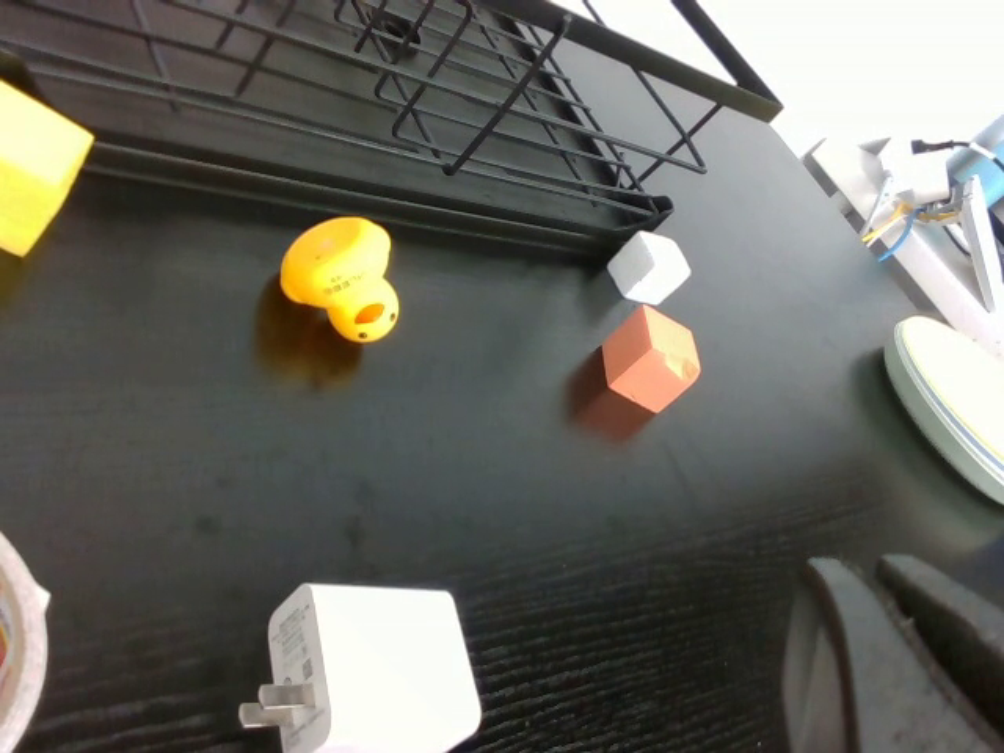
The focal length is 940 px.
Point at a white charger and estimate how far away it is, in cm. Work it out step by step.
Position in the image: (369, 667)
Opposite edges: (272, 668), (471, 668)
Size in the image = 471 - 272 = 199 px
Actual size ≈ 5.9 cm
Distance = focal length × actual size / size in the image = 940 × 5.9 / 199 = 27.9 cm
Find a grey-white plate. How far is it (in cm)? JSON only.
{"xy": [949, 394], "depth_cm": 76.5}
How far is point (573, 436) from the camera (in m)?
0.459
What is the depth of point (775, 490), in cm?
54.8
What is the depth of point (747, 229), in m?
0.815
